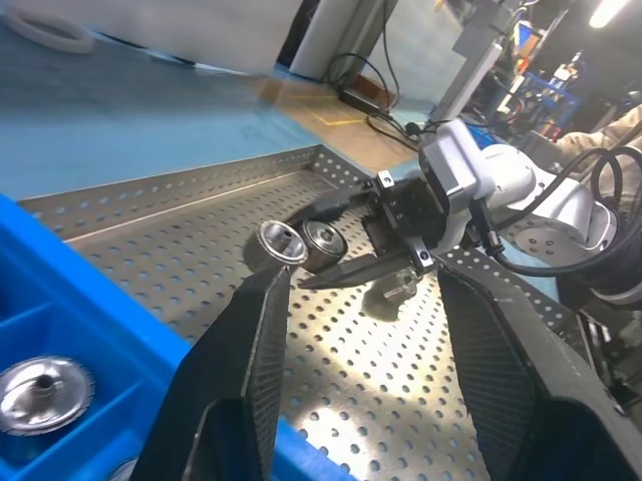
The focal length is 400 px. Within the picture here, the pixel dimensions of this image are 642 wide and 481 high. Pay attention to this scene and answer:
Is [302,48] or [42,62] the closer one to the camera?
[42,62]

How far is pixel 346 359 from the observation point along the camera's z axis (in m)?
0.29

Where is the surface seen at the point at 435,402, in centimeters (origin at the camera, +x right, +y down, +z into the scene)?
(8.6, 11.8, 28.8)

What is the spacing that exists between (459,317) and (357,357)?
0.21 meters

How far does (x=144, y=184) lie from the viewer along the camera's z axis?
28.7cm

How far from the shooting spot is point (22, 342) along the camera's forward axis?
165 millimetres

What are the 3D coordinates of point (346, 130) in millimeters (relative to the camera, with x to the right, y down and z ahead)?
(56, -231, 813)

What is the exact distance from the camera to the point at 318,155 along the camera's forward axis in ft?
1.80

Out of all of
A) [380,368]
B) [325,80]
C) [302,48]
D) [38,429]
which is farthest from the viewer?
[325,80]

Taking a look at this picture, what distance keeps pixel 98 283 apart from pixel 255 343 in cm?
13.1

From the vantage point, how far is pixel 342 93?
3.420 feet

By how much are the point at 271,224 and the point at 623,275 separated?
270 millimetres

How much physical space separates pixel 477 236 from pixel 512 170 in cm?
4.9

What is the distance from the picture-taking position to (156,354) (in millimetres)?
157

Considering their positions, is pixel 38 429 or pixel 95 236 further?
pixel 95 236

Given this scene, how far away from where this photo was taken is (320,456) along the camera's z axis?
0.494ft

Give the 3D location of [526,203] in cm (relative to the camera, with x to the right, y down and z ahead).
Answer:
(14.5, -2.7, 27.4)

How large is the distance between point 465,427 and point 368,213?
173 mm

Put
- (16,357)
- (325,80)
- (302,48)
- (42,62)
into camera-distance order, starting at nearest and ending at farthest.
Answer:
(16,357) < (42,62) < (302,48) < (325,80)

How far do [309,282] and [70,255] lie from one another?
0.439 feet

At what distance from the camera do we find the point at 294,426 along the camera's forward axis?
0.22m

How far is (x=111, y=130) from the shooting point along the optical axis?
1.275ft

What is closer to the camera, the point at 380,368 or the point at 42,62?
the point at 380,368
